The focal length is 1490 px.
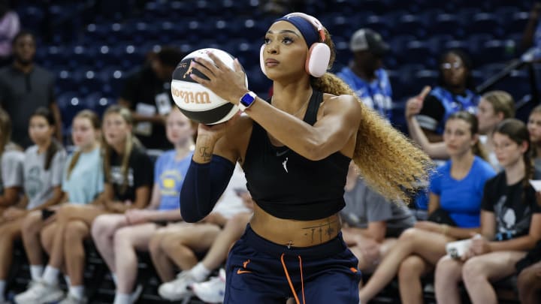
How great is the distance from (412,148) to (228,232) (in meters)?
4.11

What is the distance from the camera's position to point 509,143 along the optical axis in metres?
8.72

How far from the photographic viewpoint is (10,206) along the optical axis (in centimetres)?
1275

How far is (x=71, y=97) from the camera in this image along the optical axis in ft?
62.0

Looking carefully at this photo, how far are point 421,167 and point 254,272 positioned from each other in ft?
2.91

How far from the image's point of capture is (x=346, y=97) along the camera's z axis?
5383mm

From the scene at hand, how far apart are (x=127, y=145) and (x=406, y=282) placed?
338cm

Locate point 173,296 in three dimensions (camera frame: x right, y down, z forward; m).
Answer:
(-0.64, 0.95, 9.87)

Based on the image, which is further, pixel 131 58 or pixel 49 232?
pixel 131 58

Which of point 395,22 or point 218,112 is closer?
point 218,112

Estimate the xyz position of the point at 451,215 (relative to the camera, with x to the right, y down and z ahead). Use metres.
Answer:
(1.14, 0.40, 9.42)

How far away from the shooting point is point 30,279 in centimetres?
1242

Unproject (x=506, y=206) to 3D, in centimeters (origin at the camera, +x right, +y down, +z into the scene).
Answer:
(139, 32, 875)

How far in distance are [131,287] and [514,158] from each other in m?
3.08

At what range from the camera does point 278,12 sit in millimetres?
19641

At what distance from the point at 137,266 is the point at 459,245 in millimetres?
2837

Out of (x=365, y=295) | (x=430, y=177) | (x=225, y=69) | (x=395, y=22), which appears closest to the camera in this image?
(x=225, y=69)

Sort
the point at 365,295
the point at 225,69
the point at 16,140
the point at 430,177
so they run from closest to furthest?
the point at 225,69
the point at 430,177
the point at 365,295
the point at 16,140

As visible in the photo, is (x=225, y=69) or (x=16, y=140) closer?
(x=225, y=69)

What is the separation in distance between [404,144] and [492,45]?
1004cm

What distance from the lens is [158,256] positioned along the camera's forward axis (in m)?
10.2

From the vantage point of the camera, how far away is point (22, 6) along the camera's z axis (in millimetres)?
23844

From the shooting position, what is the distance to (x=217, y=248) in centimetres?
984
